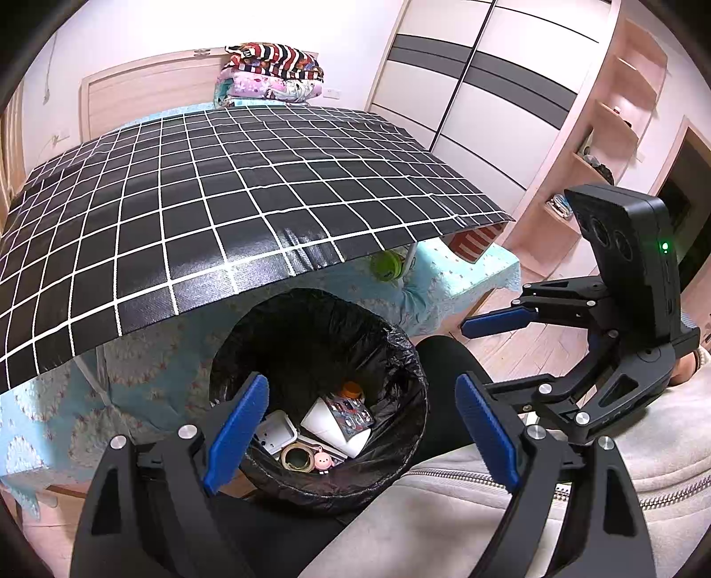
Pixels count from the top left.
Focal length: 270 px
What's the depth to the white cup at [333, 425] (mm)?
Approx. 380 millimetres.
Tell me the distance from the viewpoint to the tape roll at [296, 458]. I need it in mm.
Approx. 341 millimetres.
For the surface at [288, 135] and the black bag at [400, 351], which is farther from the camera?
The surface at [288, 135].
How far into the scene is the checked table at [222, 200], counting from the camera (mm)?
Approx. 231 millimetres.
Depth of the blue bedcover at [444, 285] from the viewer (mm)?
Approx. 685 millimetres.
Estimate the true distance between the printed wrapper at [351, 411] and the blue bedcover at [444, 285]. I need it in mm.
Approx. 426 millimetres.
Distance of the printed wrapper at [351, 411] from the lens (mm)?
Approx. 399 millimetres.
